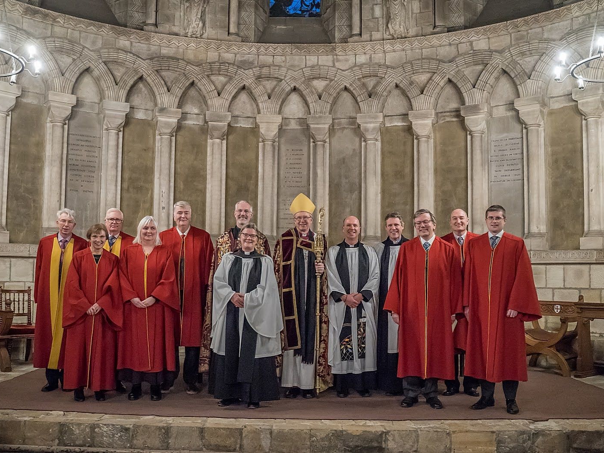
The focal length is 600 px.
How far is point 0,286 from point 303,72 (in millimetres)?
5327

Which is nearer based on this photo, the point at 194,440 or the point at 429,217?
the point at 194,440

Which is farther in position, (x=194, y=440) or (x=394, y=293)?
(x=394, y=293)

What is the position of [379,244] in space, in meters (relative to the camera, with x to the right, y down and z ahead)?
(0.76, 0.18, 5.84)

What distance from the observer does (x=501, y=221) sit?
488cm

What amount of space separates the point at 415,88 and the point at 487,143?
53.5 inches

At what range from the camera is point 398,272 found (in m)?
5.19

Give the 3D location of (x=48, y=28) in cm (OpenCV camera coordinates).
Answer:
(-359, -282, 850)

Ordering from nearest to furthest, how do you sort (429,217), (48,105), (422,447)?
(422,447)
(429,217)
(48,105)

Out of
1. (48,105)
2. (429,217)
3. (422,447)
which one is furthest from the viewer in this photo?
(48,105)

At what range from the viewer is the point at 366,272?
5.47 metres

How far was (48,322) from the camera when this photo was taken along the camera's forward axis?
560 cm

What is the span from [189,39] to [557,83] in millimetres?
5431

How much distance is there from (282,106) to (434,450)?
659cm

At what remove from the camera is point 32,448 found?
4.09 m

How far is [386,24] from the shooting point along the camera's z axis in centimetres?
936

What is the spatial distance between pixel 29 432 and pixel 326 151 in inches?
248

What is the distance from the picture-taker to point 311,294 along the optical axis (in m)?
5.43

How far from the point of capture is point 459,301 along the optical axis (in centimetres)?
506

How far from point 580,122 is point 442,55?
7.32 ft

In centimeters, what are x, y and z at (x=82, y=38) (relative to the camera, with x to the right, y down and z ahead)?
(-320, -275, 875)

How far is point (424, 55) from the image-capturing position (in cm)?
915

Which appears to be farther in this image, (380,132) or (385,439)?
(380,132)
